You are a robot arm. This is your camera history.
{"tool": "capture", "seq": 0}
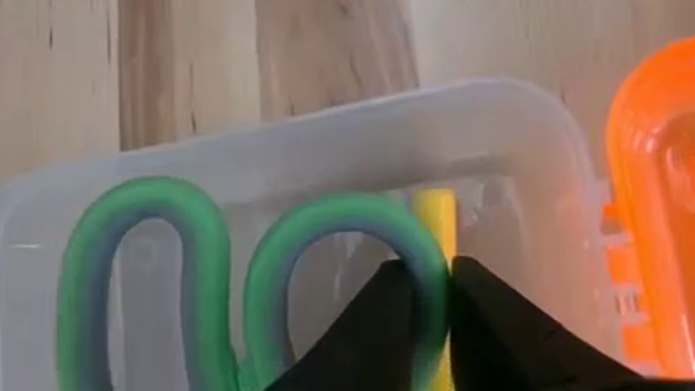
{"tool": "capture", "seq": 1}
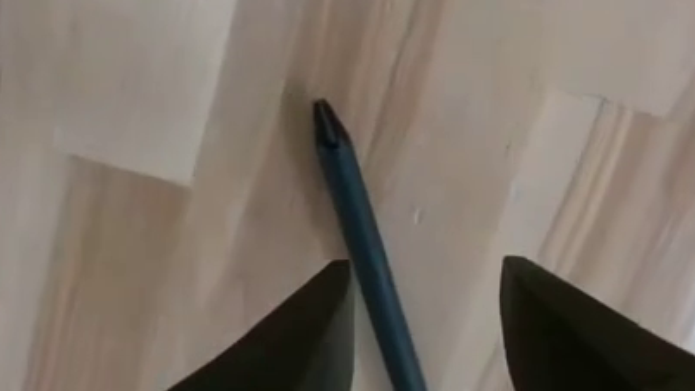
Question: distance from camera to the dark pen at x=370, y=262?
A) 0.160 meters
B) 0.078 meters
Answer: A

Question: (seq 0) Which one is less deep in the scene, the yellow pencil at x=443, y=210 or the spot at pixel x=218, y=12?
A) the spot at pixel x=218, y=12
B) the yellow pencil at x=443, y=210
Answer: B

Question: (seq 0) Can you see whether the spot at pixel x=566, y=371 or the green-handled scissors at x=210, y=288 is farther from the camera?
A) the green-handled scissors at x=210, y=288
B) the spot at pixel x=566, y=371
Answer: A

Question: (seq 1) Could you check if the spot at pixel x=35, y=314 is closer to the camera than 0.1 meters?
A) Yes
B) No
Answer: B

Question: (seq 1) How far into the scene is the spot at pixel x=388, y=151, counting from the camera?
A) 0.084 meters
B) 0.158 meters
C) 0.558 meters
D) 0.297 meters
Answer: B

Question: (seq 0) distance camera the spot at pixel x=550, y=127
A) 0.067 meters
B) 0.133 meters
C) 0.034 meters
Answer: B

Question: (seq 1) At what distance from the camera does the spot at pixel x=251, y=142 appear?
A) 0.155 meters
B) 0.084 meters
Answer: A

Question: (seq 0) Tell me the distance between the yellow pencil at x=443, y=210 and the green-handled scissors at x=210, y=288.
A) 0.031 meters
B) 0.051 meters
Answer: B

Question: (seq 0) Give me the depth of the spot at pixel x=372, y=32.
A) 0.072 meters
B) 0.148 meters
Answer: B

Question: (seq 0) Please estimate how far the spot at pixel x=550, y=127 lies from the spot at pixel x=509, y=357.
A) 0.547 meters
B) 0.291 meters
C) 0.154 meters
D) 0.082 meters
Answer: D

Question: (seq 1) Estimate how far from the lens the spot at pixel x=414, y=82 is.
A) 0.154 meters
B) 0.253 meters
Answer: A

